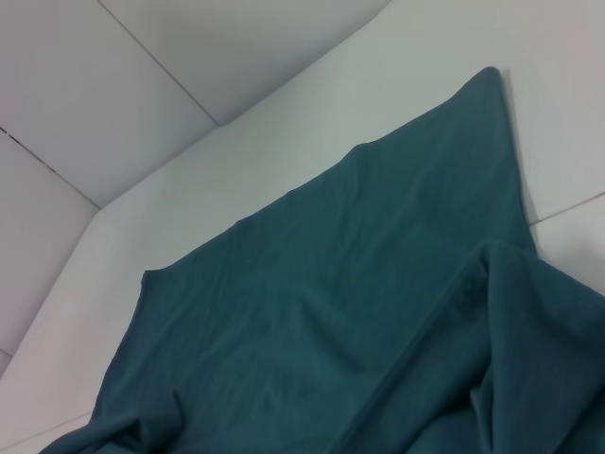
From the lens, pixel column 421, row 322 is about 41 cm away.
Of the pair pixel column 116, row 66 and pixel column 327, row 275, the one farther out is pixel column 116, row 66.
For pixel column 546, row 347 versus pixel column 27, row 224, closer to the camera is pixel column 546, row 347.
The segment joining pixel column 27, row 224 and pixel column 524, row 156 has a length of 111 cm.
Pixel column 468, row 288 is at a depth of 37 cm.
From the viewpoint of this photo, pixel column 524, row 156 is 47 cm away.
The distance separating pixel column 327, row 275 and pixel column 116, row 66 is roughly 77 cm.
